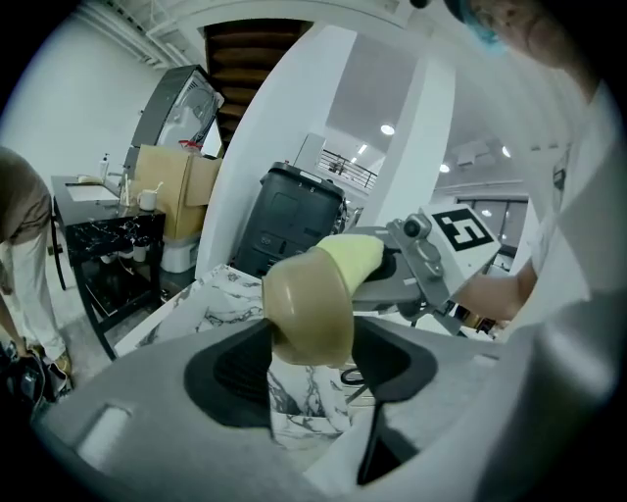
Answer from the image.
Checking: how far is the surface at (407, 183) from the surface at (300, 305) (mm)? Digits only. 685
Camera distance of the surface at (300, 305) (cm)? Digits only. 8.5
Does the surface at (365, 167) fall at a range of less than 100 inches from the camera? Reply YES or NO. NO.
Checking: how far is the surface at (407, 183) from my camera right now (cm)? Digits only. 53.9
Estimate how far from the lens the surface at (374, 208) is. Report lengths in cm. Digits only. 64.9
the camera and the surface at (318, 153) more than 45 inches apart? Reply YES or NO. YES.
